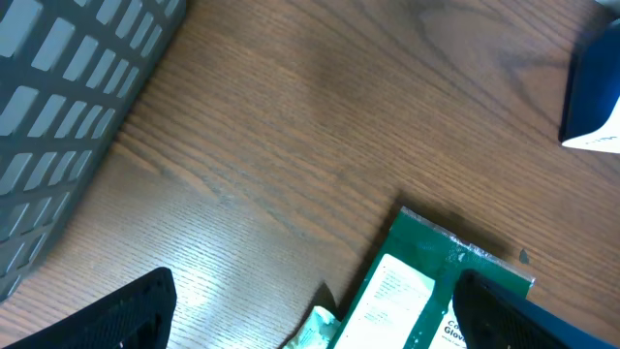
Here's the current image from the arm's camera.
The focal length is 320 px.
How much distance lies between pixel <600, 59> and pixel <25, 123>, point to point? Answer in millimeters.
448 millimeters
Tell me if pixel <25, 123> is beyond 300 millimeters from the camera. (Y/N)
N
Along the viewing direction, how far away is pixel <167, 177>? Answer in millimeters.
294 millimeters
